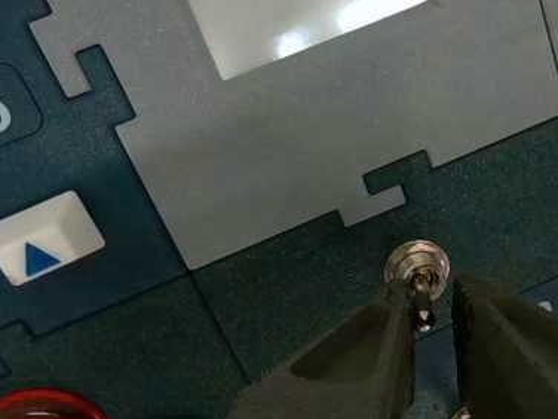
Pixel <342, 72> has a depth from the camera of 0.14 metres.
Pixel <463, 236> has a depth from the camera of 0.16 metres.
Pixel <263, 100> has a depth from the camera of 0.14 metres.
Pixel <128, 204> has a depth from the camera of 0.15 metres.
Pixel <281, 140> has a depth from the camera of 0.15 metres.
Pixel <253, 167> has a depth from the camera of 0.15 metres.
